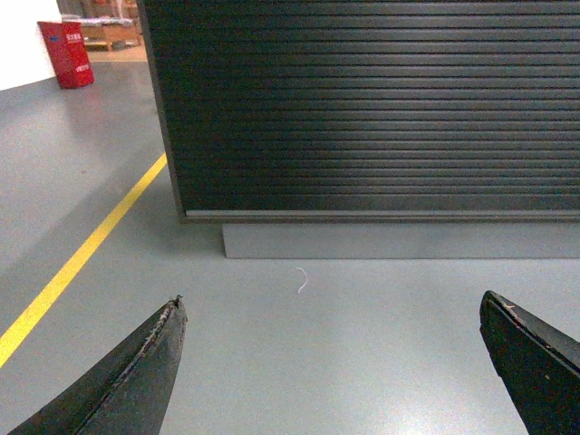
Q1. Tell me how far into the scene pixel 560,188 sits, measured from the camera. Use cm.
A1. Somewhere near 86.4 cm.

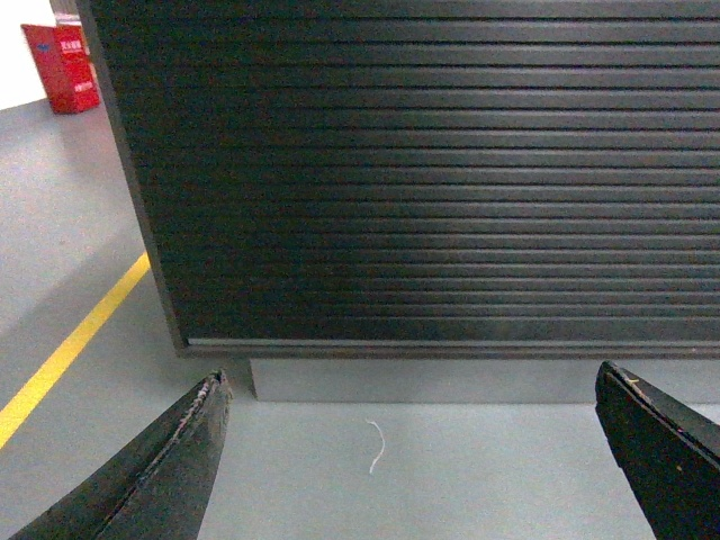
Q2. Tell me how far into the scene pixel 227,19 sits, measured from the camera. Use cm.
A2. Somewhere near 47.1 cm.

